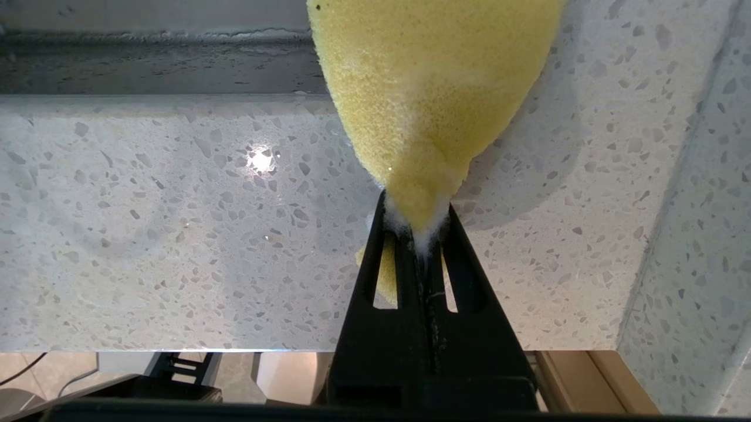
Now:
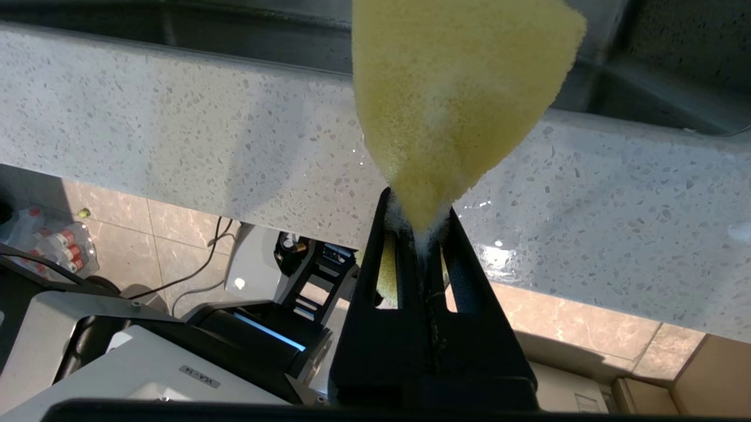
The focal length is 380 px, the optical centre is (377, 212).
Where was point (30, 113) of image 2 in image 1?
out of view
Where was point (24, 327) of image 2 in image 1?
out of view
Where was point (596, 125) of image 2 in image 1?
[144, 109]
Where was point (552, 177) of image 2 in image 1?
[130, 197]
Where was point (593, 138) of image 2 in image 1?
[148, 129]
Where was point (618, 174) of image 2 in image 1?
[210, 173]
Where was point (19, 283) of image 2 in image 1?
out of view
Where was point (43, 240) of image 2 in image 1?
out of view
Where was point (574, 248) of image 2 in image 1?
[217, 287]
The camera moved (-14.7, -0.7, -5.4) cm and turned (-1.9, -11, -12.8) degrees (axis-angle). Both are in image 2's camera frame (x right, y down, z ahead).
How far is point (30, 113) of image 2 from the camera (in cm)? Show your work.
Match in image 1: out of view, so can't triangulate
Depth by eye ≈ 25.7 cm
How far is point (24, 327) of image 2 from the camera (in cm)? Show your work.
Match in image 1: out of view, so can't triangulate
Depth by eye ≈ 37.2 cm
